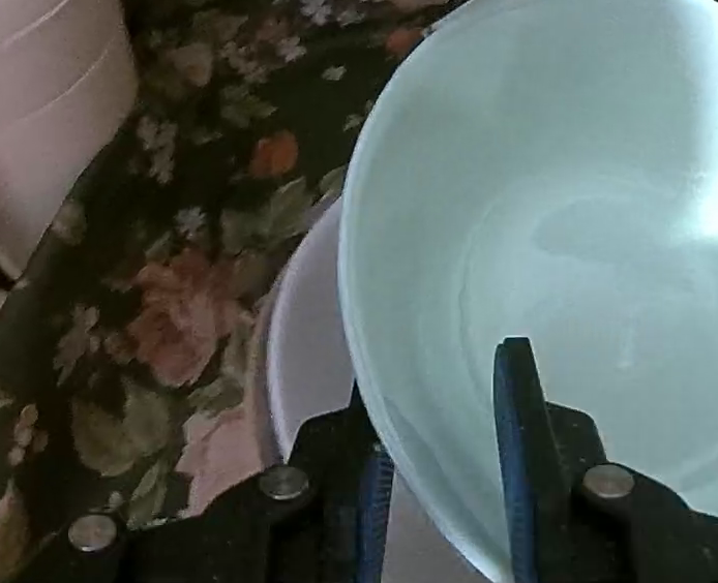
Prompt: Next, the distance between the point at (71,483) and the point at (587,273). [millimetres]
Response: 177

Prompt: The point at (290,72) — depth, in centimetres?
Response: 28.2

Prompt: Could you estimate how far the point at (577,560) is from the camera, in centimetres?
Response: 7.0

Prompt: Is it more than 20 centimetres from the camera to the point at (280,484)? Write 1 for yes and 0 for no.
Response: 0

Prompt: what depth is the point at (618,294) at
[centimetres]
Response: 15.2

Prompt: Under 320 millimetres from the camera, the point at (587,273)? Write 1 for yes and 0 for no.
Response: 1

